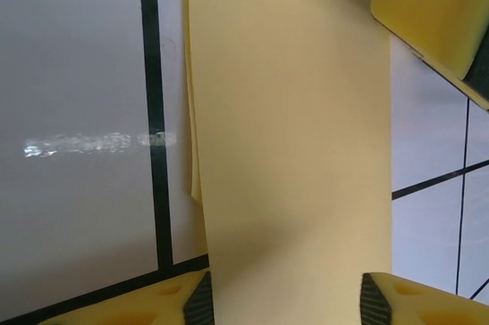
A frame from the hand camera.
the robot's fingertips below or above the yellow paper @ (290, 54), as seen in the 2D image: below
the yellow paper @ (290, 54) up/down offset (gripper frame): up 5.3cm
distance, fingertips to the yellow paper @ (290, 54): 6.9cm
